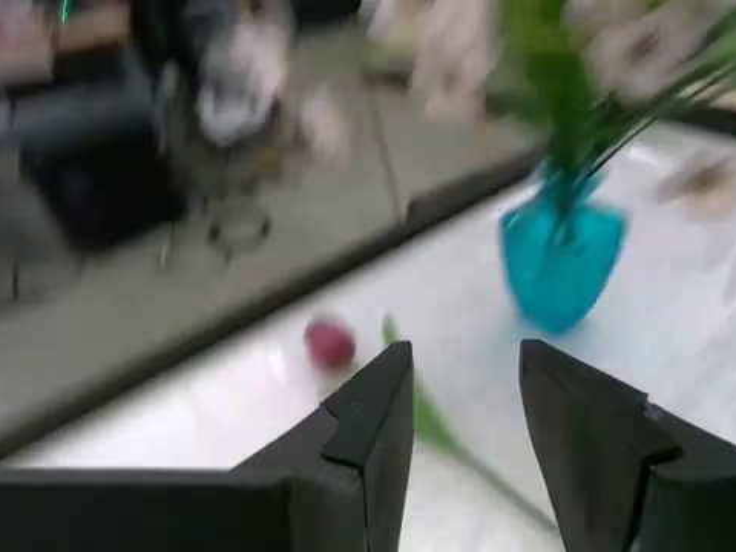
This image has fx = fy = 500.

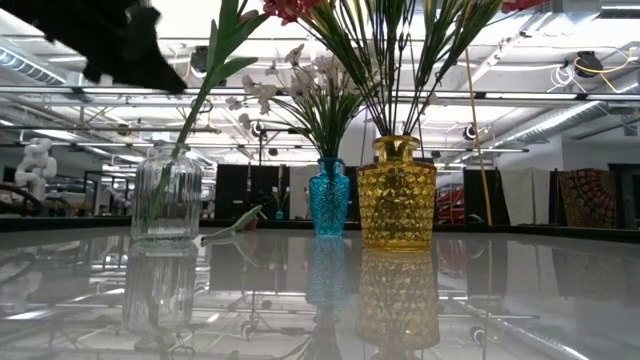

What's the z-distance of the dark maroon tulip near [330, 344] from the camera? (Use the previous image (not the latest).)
371 mm, roughly.
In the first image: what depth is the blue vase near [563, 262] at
339 mm or so.
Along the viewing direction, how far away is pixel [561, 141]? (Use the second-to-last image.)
Maybe 282 mm.
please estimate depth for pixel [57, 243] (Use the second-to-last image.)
The camera is 2324 mm from pixel [57, 243].
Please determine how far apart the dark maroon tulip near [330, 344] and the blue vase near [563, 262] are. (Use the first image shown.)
Close to 178 mm.
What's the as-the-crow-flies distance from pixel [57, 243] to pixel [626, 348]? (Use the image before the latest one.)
Around 2514 mm.
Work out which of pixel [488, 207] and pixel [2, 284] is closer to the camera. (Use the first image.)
Going with pixel [488, 207].
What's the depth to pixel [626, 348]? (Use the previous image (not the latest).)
Maybe 365 mm.
